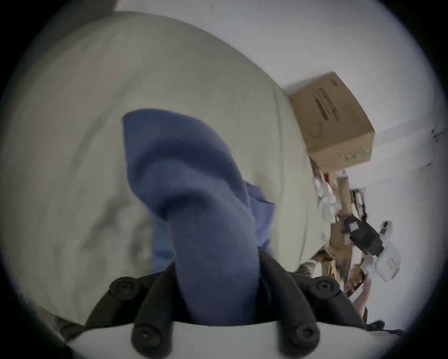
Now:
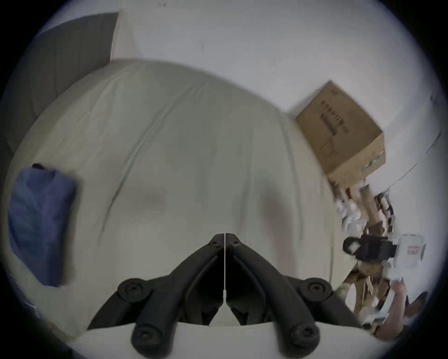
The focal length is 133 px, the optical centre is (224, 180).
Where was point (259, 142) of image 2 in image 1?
[249, 104]
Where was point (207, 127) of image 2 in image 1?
[200, 78]
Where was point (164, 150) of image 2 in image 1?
[153, 91]
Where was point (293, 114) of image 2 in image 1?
[288, 91]
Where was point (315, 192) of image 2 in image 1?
[297, 166]
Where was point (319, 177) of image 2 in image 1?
[303, 153]
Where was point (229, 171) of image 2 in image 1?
[215, 121]
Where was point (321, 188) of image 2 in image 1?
[303, 165]
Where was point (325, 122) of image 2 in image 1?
[319, 106]
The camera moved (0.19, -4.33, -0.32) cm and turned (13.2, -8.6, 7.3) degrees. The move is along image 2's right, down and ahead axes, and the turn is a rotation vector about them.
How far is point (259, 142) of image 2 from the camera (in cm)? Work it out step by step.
In image 1: (249, 104)
Lens distortion: too large to triangulate
Depth ~ 43.6 cm
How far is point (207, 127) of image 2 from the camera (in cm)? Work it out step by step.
In image 1: (200, 78)
Lens distortion: too large to triangulate
Depth ~ 34.6 cm
